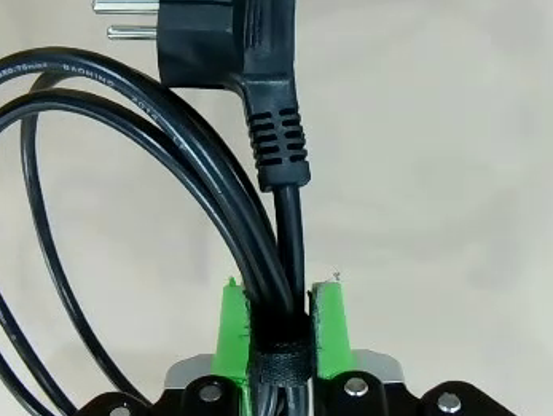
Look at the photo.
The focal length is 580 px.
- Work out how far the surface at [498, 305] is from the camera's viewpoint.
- 31.4 centimeters
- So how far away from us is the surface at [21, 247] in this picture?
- 34.1 centimeters
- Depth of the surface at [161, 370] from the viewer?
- 36.6 centimeters
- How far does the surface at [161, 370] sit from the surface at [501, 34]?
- 28.7 centimeters
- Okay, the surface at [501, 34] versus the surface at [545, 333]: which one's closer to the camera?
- the surface at [501, 34]
